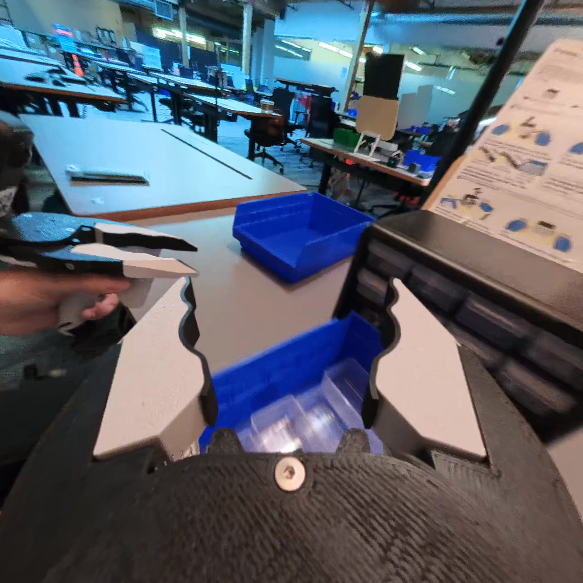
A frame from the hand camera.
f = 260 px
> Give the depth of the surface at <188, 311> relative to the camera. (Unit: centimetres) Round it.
roughly 10 centimetres
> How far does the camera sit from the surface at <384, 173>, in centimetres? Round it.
roughly 194 centimetres
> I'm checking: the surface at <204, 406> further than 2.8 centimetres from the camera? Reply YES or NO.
YES
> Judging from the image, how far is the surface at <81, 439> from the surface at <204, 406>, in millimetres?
roughly 27 millimetres
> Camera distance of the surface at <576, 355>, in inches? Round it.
roughly 8 inches
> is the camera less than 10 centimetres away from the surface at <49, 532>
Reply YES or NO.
YES
